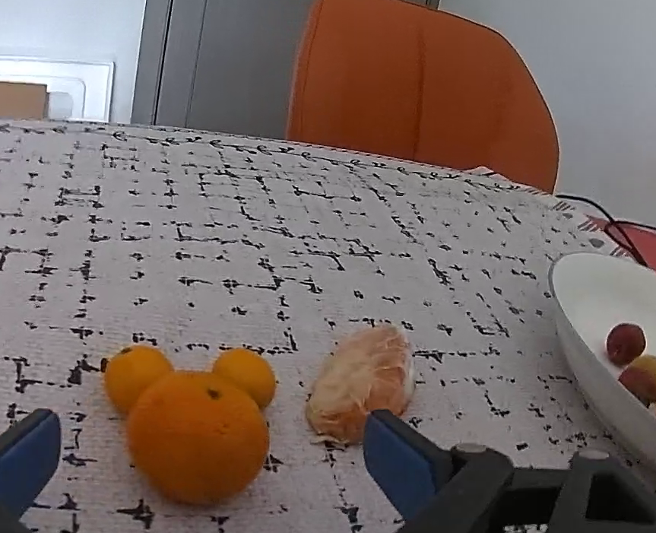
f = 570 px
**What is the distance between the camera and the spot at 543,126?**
83.3 cm

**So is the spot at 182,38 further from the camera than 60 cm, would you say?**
Yes

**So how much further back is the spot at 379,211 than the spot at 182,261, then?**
12.4 cm

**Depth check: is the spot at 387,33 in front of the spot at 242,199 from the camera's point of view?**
No

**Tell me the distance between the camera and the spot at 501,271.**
36.8 cm

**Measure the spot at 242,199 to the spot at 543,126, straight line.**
64.9 cm

